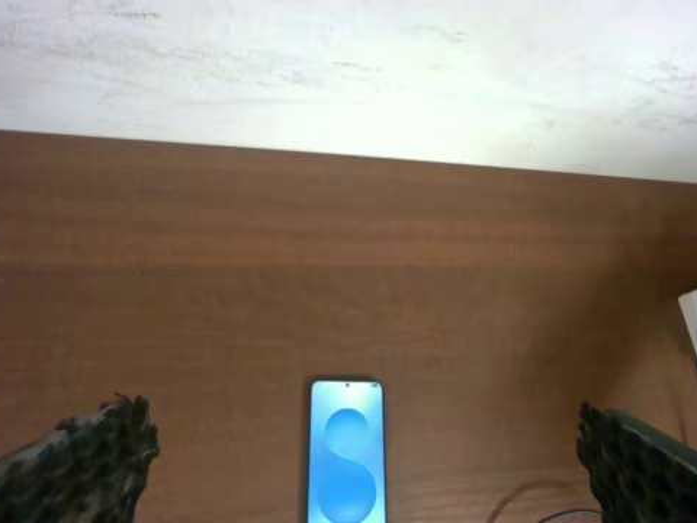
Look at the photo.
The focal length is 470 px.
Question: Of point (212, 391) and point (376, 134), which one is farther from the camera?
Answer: Point (376, 134)

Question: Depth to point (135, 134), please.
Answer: 21.1 in

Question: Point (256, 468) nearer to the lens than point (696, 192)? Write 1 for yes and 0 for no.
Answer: 1

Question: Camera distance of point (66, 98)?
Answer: 18.9 in

